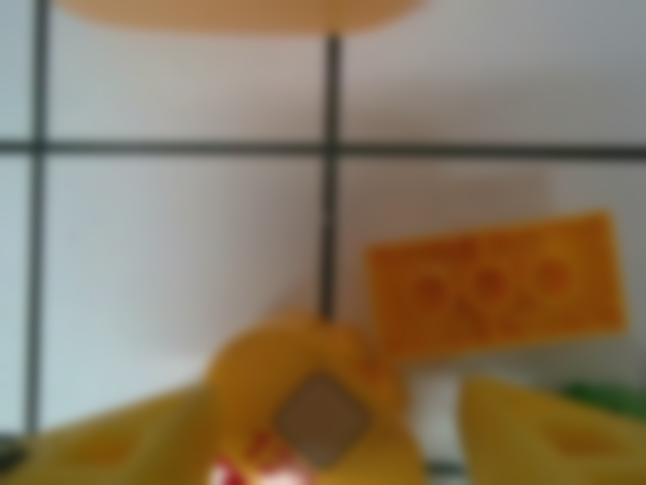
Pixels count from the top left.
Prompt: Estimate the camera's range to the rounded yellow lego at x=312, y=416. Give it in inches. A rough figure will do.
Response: 4

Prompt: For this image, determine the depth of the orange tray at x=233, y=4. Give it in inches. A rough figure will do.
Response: 4

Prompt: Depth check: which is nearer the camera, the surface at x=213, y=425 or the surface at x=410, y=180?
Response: surface at x=213, y=425

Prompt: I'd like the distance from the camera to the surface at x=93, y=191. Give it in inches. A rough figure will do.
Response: 6

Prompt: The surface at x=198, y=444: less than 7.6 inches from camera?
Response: yes

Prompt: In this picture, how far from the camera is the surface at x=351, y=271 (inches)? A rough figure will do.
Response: 5

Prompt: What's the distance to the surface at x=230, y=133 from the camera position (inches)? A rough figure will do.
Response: 5

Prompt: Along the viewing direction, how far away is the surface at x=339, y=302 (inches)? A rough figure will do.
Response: 5

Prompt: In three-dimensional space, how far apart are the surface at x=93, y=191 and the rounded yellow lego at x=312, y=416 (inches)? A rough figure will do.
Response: 4

